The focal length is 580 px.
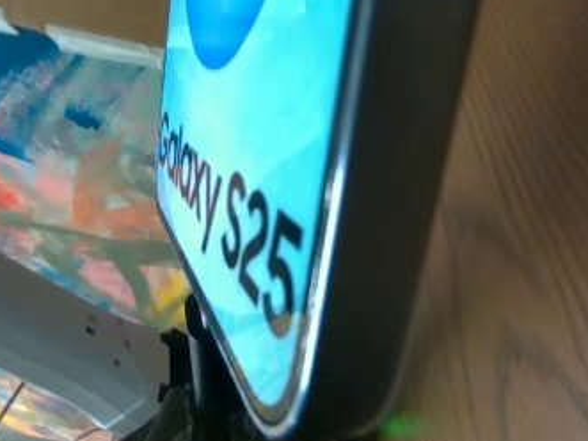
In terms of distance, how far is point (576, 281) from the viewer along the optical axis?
11.27 inches

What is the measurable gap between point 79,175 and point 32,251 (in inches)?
10.12

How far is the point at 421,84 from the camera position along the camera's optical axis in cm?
3.3

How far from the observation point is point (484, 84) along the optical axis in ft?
1.233

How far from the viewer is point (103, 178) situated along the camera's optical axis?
1015 millimetres

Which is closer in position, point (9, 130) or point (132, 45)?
point (132, 45)

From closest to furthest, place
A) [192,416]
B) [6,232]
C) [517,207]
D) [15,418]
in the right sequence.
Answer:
[192,416]
[517,207]
[6,232]
[15,418]

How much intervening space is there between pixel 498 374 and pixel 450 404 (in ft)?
0.148

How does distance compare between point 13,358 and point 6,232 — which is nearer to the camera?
point 13,358

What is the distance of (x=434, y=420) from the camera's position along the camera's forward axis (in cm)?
36.7

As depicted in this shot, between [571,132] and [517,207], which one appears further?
[517,207]

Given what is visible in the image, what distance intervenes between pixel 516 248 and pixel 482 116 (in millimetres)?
90

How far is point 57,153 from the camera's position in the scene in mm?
961

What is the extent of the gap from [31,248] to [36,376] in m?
0.873

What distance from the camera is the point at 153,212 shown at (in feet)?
3.579

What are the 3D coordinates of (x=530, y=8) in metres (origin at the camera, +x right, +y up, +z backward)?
(0.131, 0.120, -0.348)

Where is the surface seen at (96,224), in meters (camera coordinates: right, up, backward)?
(-0.392, -0.009, -1.101)

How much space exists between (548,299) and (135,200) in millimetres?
874

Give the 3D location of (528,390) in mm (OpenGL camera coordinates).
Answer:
(111, -82, -301)

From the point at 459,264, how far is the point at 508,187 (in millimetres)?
57

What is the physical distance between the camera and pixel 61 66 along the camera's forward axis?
2.743ft

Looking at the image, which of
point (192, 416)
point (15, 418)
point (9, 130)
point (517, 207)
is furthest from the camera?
point (15, 418)

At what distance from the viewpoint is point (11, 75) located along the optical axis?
2.751 ft
